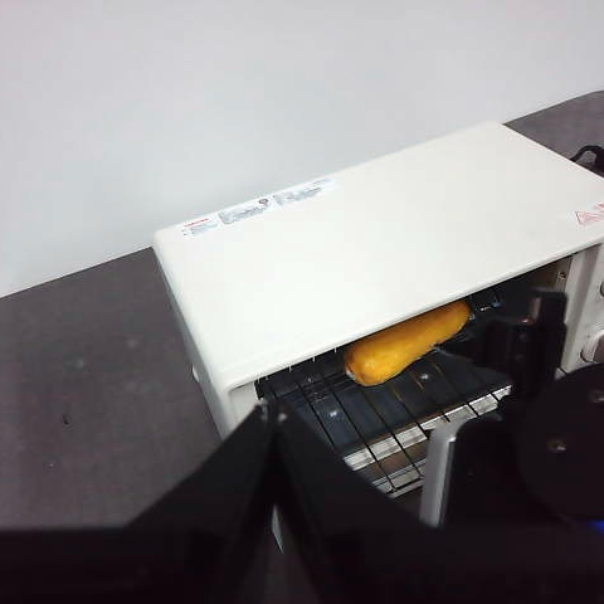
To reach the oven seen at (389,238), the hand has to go right.
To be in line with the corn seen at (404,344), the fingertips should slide 9.4 cm to the right.
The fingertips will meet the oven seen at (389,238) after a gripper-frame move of 8.9 cm to the right, 3.7 cm down and 32.8 cm forward.
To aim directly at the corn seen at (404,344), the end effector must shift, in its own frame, down.
